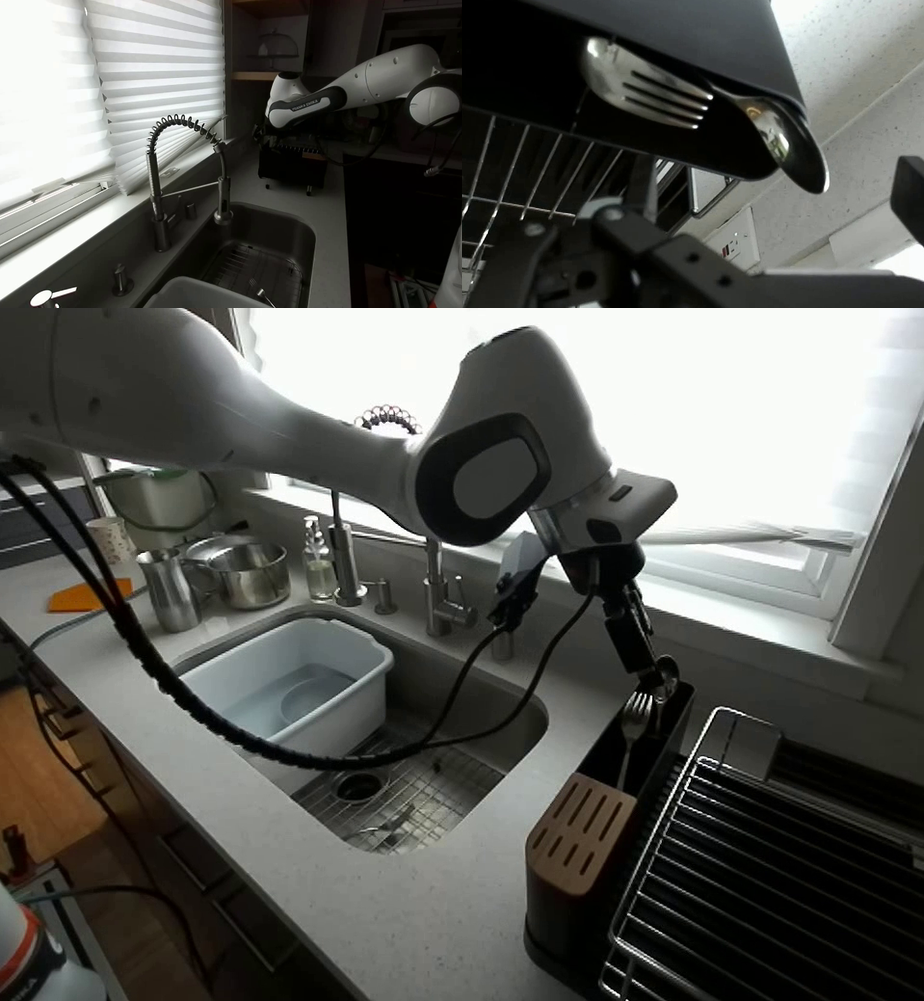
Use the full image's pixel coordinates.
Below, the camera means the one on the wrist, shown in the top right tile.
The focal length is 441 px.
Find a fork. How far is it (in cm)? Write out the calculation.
Location: (648, 84)
Edges: (582, 58), (702, 119)
Apparent size = sqrt((702 - 582)^2 + (119 - 58)^2) = 135 px
Actual size: about 5.2 cm
Depth = focal length * actual size / apparent size = 441 * 5.2 / 135 = 17.0 cm
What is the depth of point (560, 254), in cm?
10.7
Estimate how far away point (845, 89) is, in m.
0.456
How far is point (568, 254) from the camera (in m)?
0.109
